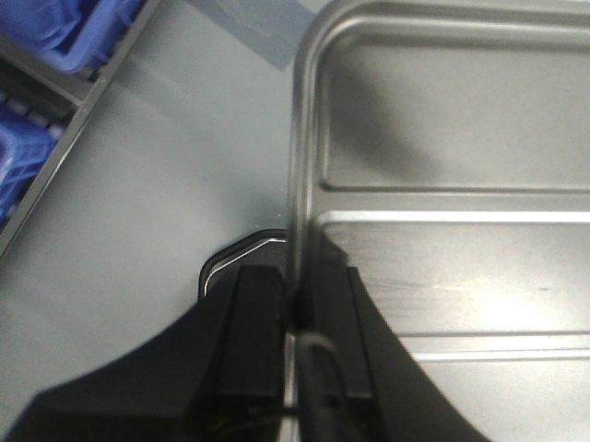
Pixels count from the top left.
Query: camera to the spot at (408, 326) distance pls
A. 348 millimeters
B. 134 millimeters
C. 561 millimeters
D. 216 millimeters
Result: B.
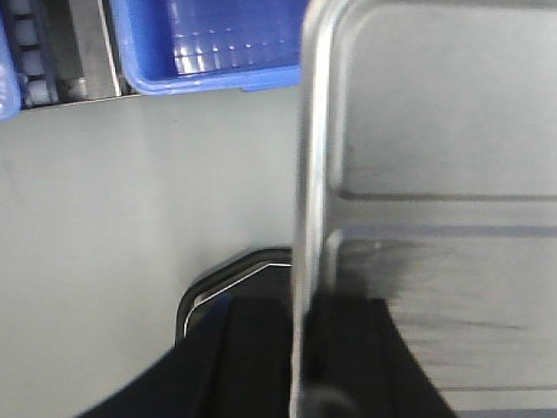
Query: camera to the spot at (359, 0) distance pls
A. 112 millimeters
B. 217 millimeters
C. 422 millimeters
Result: A.
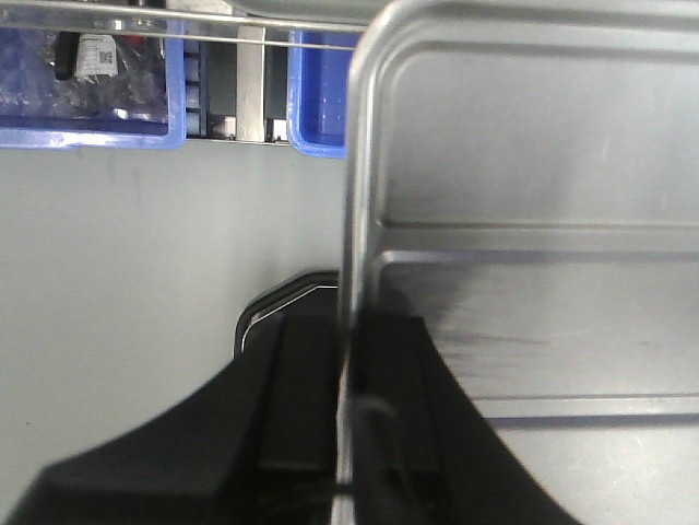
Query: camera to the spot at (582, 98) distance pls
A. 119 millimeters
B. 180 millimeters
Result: A.
